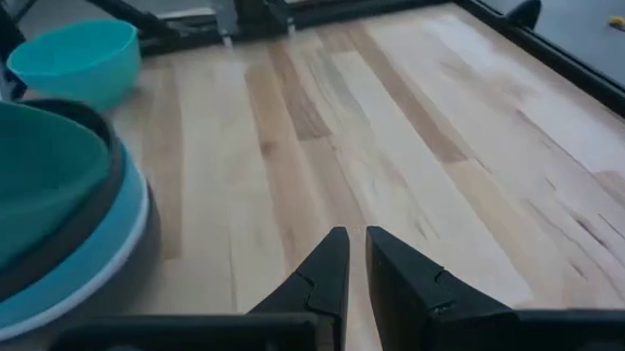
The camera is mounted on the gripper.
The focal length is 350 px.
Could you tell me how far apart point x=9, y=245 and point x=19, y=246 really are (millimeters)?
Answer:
4 millimeters
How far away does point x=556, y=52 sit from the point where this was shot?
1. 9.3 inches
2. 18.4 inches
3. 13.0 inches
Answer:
2
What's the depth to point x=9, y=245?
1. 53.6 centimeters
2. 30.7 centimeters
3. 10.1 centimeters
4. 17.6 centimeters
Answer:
4
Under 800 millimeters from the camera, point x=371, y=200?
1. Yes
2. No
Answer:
1
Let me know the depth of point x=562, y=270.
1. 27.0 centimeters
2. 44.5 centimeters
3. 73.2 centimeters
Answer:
1
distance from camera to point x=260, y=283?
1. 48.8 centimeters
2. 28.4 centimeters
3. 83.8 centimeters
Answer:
2
